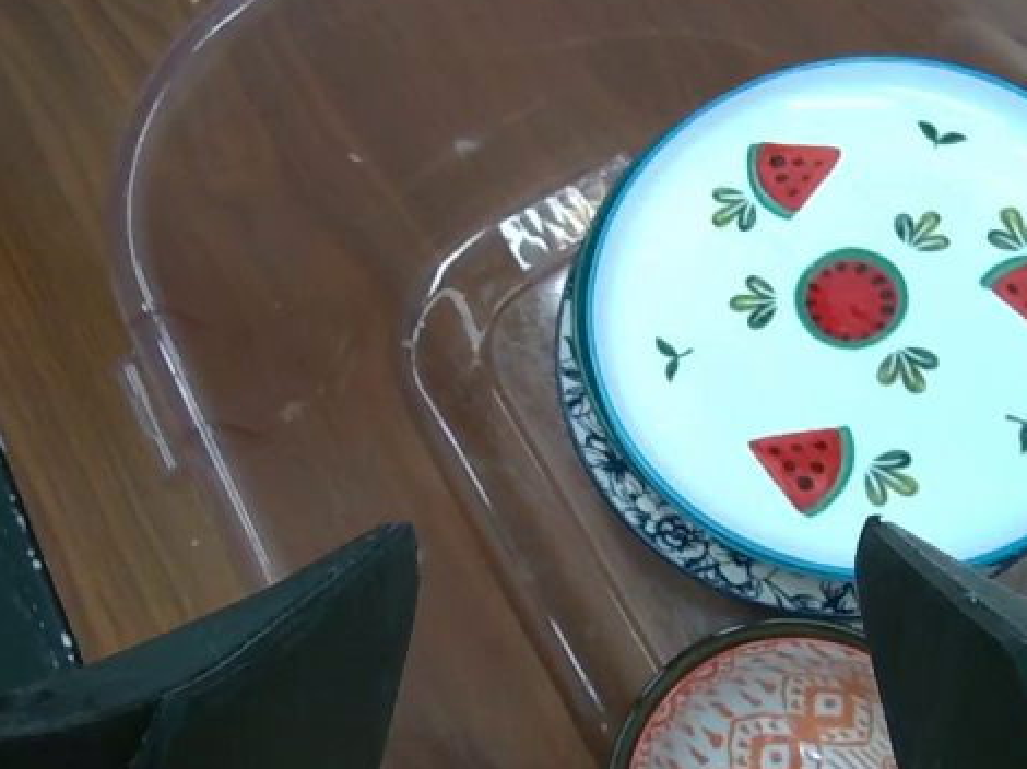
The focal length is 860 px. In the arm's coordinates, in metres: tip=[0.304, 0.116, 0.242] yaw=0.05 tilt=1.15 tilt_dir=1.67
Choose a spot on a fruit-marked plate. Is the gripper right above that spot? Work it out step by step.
Fruit-marked plate: pixel (879, 287)
Spot straight below the gripper: (697, 622)
Offset right in the picture ≈ 0.073 m
Offset up in the picture ≈ 0.118 m
Picture right, in the arm's axes = (cos(yaw), sin(yaw)) = (cos(0.05), sin(0.05)) = (0.999, 0.050)
Picture up, in the arm's axes = (-sin(yaw), cos(yaw)) = (-0.050, 0.999)
Move = offset right · picture right + offset up · picture up = 0.073 · (0.999, 0.050) + 0.118 · (-0.050, 0.999) = (0.067, 0.122) m
Target = tip + move = (0.304, 0.116) + (0.067, 0.122) = (0.371, 0.238) m
Distance to move = √(0.067² + 0.122²) = 0.139 m
Lined up (within 0.02 m)? 0.139 ≥ 0.02, so no
